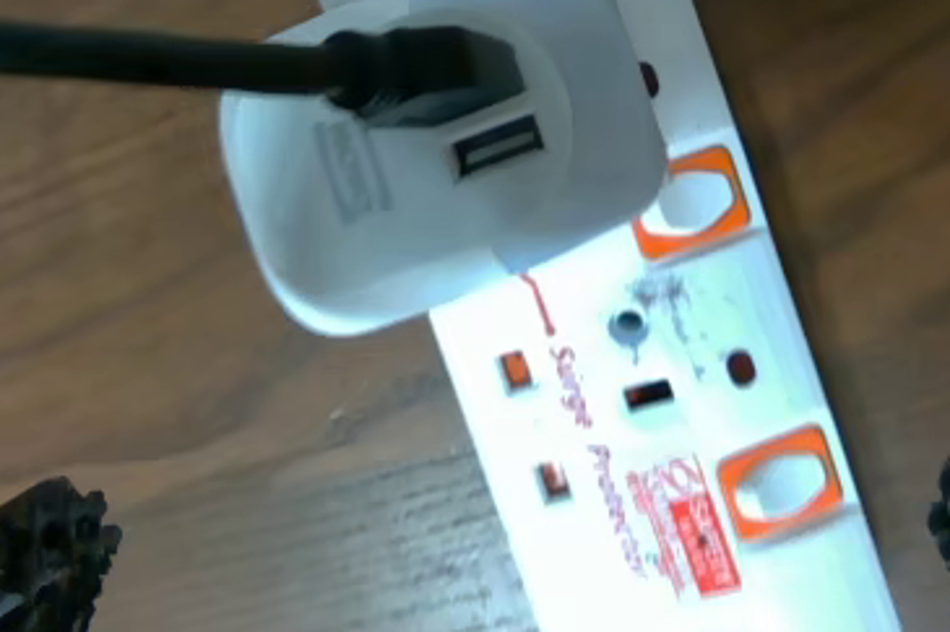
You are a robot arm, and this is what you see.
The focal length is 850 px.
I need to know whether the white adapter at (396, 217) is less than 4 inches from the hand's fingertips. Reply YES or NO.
YES
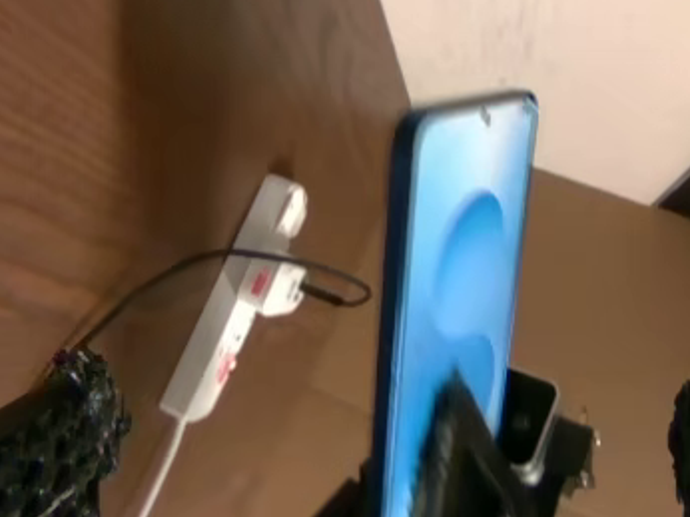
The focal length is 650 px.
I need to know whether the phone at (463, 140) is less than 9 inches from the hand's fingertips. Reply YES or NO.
YES
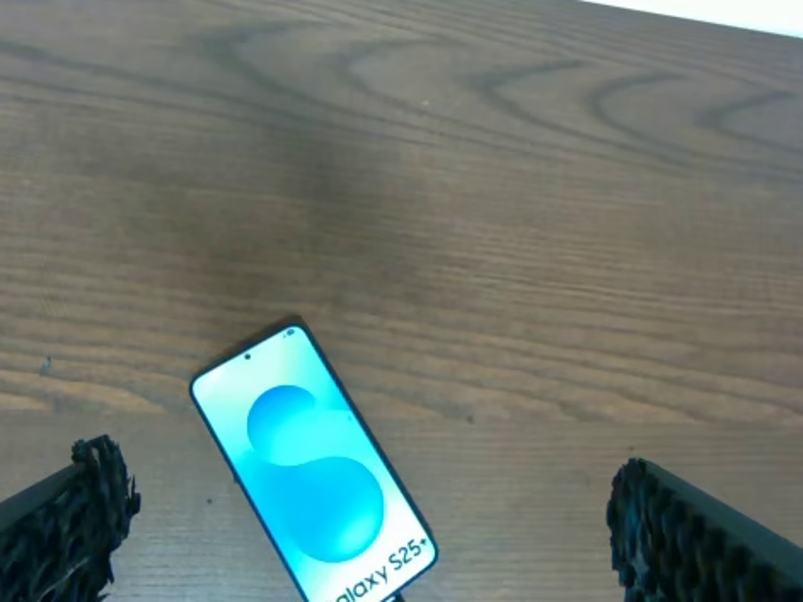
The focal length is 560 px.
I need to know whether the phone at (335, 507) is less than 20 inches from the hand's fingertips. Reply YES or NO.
YES
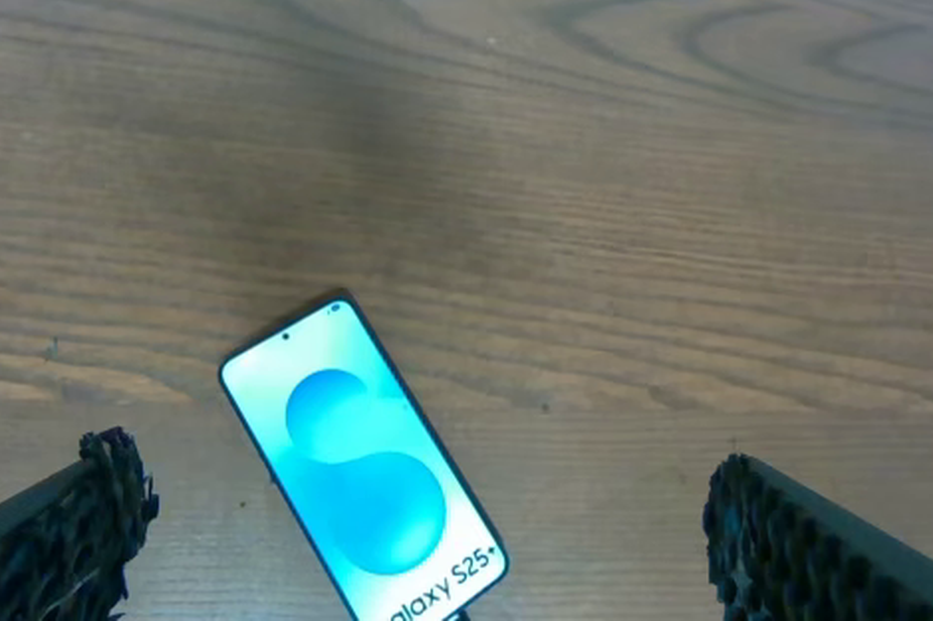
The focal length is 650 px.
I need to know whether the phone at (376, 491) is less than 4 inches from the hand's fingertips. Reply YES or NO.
NO
